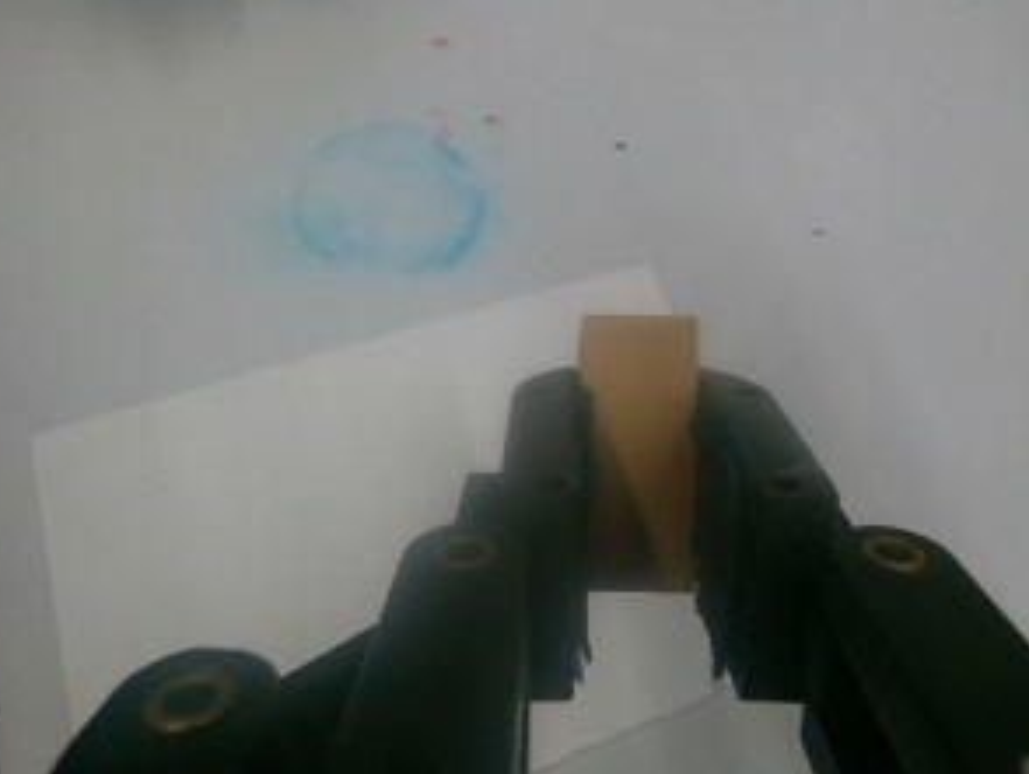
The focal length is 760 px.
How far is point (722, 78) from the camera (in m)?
0.216
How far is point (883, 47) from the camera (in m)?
0.225
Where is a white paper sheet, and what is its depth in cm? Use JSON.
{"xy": [253, 502], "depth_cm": 16.8}
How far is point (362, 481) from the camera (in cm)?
17.1
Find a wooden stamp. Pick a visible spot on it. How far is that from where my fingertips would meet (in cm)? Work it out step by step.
Where the fingertips would meet: pixel (633, 457), depth ~ 11.2 cm
Wooden stamp: pixel (638, 443), depth ~ 9.8 cm
Ahead = object depth - fingertip depth = 9.8 - 11.2 = -1.4 cm
Right of the fingertips ~ 0.0 cm
Down from the fingertips ~ -0.3 cm
Total distance = sqrt(ahead**2 + right**2 + down**2) = sqrt((-1.4)**2 + 0.0**2 + (-0.3)**2) = 1.4 cm
